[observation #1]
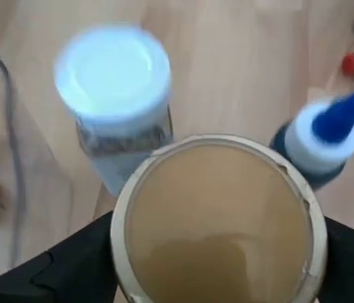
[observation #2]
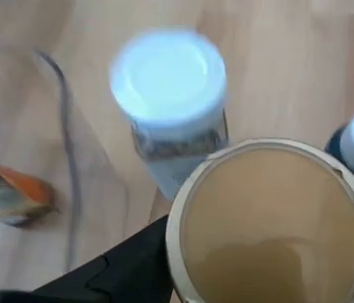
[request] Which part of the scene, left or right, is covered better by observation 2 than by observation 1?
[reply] left
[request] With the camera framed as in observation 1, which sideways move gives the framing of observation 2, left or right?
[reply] left
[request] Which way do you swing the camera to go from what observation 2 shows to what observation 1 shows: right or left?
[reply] right
